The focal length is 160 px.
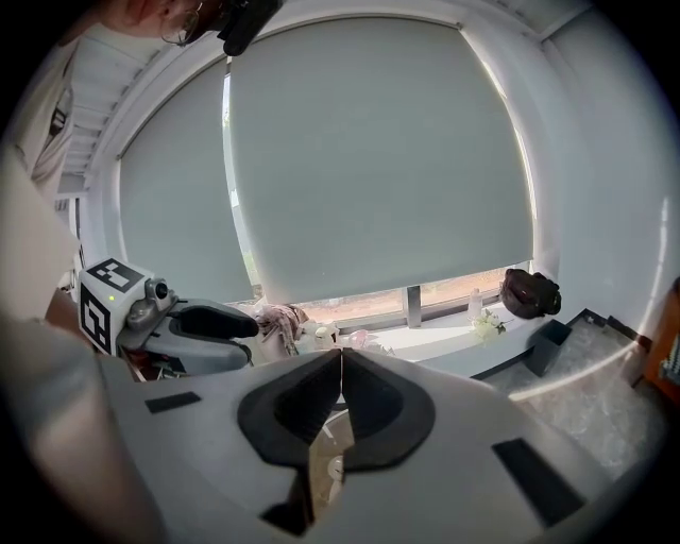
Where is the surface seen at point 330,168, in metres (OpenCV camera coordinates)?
(-0.052, -0.470, 0.670)

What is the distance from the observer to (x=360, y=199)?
0.703 meters

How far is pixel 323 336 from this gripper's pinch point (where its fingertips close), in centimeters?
70.4

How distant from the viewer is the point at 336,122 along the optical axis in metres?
0.604

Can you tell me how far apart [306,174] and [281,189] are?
0.474 ft

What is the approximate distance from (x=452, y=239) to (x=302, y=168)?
0.822 m

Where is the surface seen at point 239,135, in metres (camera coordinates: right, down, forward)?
(-0.556, -0.728, 0.627)

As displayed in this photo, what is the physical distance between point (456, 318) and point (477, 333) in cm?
20.0

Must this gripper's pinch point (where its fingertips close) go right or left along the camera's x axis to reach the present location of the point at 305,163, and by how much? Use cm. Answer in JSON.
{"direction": "left", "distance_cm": 16.7}

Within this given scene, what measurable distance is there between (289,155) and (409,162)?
22.58 inches

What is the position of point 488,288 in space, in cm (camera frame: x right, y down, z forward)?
(113.7, 14.7, 98.9)

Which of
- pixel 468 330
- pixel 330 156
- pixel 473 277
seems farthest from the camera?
pixel 473 277

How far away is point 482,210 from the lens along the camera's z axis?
66.7cm

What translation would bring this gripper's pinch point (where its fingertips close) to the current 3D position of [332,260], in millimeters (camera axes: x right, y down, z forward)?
(-43, -97, 685)

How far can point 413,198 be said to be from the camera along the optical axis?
68.5 centimetres

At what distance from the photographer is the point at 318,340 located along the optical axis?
2.455 ft

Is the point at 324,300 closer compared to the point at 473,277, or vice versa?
the point at 324,300

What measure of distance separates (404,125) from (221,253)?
1.187m

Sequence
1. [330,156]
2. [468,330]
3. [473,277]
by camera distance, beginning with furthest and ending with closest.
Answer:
[473,277], [468,330], [330,156]

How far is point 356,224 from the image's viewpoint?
0.736 m

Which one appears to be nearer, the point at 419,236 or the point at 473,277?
the point at 419,236

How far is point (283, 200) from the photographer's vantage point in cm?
72.1

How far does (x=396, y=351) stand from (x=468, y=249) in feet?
2.187

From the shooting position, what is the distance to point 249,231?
771 millimetres

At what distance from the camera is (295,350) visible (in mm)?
717

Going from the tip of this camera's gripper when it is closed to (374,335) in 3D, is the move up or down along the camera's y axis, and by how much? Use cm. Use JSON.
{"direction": "down", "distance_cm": 34.9}

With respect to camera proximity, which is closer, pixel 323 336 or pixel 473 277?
pixel 323 336
